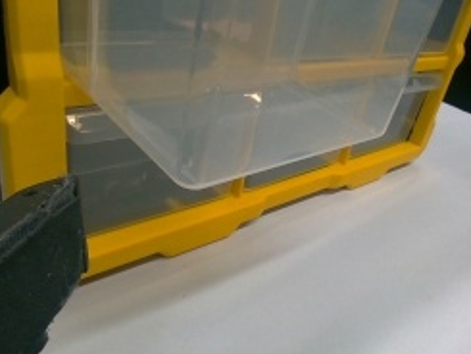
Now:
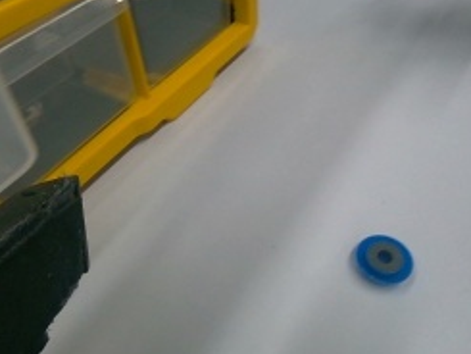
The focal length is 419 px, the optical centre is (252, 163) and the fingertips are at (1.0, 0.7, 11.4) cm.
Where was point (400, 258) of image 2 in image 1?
out of view
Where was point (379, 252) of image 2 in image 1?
out of view
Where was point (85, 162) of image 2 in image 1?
[287, 189]
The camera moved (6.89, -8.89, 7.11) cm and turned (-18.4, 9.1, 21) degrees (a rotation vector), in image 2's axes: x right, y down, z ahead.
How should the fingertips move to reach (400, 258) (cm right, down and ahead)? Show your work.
Match in image 1: out of view, so can't triangulate
Depth ~ 21.6 cm
Right of the camera = (x - centre x) * depth / focal length = (400 - 252) * 21.6 / 419 = 7.6 cm
Down from the camera = (y - centre y) * depth / focal length = (258 - 163) * 21.6 / 419 = 4.9 cm
From the fingertips = (right, down, depth) - fingertips = (7.6, 4.9, 21.6) - (1.0, 0.7, 11.4) = (6.6, 4.2, 10.2) cm
Between the fingers? no
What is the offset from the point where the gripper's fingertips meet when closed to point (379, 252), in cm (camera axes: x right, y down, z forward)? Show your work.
Match in image 1: out of view, so can't triangulate
Depth ~ 22.0 cm
Right of the camera = (x - centre x) * depth / focal length = (379 - 252) * 22.0 / 419 = 6.7 cm
Down from the camera = (y - centre y) * depth / focal length = (252 - 163) * 22.0 / 419 = 4.7 cm
From the fingertips = (right, down, depth) - fingertips = (6.7, 4.7, 22.0) - (1.0, 0.7, 11.4) = (5.7, 4.0, 10.6) cm
Between the fingers? no
